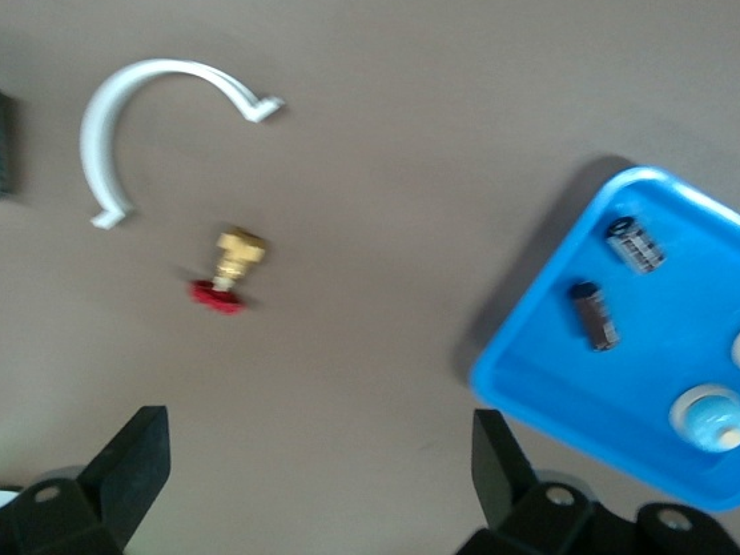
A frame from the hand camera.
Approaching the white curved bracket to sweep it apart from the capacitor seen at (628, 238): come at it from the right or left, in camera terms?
right
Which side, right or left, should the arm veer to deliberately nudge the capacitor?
right
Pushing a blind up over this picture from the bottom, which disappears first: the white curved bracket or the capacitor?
the capacitor
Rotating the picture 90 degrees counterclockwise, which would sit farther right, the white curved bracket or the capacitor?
the capacitor
